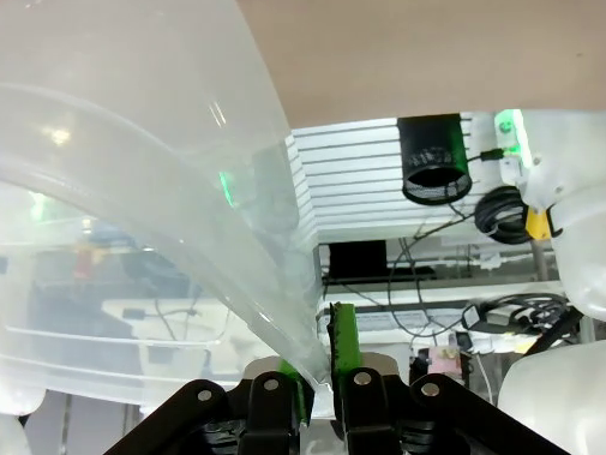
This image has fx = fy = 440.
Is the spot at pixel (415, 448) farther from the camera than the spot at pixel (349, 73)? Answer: Nope.
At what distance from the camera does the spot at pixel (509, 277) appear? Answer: About 79.8 centimetres.
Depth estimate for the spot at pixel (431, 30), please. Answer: About 24.1 centimetres.
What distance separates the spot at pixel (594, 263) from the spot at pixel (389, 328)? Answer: About 53.5 centimetres.
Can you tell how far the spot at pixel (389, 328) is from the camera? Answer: About 83.3 centimetres.
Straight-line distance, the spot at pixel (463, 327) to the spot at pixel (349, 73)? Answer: About 69.2 centimetres.
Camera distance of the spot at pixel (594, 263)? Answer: About 33.4 centimetres.
